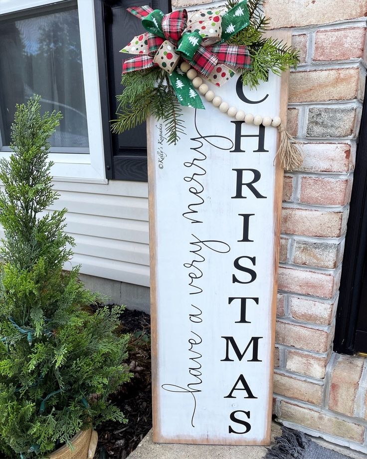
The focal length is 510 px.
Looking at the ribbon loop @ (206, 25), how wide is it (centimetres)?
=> 5.8 cm, roughly.
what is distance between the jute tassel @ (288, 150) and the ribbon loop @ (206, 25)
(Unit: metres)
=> It comes to 0.303 m.
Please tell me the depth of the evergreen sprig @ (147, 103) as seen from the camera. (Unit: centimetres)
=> Somewhere near 110.4 cm.
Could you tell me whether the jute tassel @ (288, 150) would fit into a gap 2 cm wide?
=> No.
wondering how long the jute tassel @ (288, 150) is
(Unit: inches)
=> 4.0 in or so.
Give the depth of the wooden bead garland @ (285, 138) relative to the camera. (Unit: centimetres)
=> Close to 107.4 cm.
